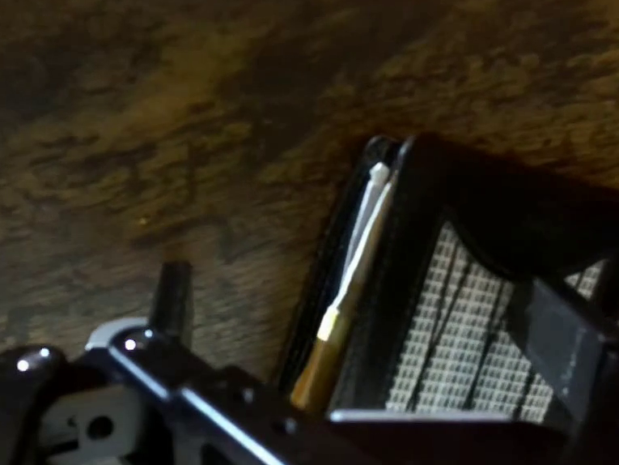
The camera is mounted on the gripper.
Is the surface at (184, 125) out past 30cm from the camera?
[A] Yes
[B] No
[B] No
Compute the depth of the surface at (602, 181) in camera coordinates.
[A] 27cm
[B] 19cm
[B] 19cm
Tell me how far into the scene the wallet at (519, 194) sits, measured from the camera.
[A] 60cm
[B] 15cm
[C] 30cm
[B] 15cm
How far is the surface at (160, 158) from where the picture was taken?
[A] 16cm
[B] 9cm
[A] 16cm
